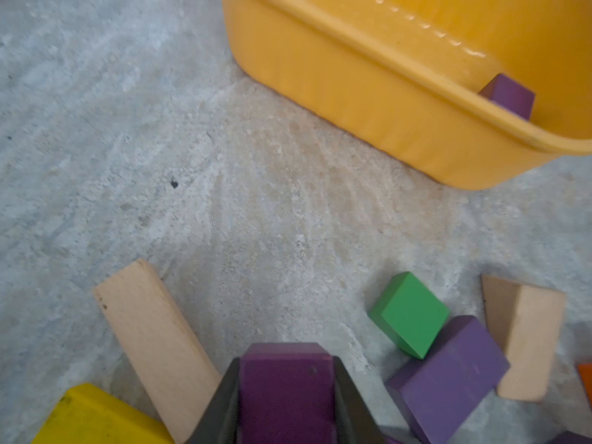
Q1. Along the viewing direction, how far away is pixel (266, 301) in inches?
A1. 5 in

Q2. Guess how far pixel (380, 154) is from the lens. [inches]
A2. 7 in

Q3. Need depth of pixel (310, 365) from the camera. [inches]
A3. 3 in

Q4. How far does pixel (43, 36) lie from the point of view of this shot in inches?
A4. 7 in

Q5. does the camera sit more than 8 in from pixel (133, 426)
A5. Nope

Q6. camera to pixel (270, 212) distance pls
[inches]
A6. 6 in

